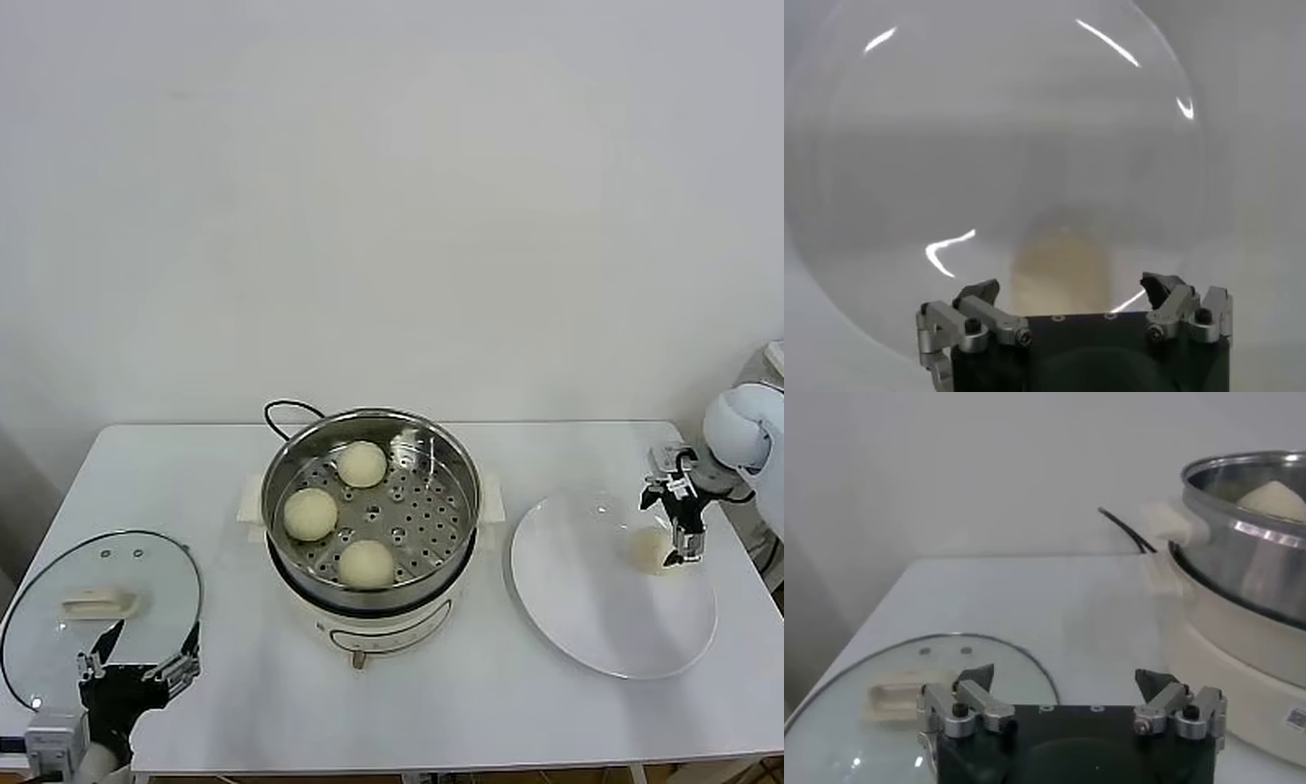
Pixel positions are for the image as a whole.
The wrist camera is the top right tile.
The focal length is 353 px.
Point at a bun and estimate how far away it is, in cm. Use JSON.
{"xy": [1061, 266], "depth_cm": 28.5}
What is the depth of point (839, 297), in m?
0.261
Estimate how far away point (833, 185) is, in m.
0.253
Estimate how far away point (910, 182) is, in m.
0.264
